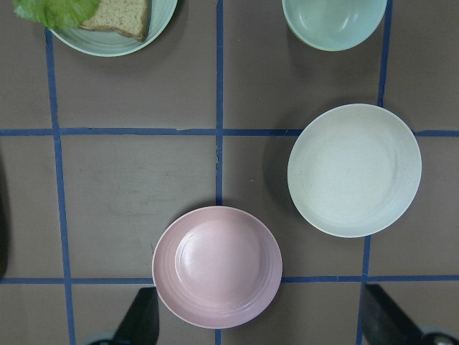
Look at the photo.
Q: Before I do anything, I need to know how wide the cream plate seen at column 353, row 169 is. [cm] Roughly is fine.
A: 20cm
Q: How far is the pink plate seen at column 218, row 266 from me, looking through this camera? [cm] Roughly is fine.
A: 54cm
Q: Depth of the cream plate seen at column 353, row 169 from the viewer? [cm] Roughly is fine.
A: 51cm
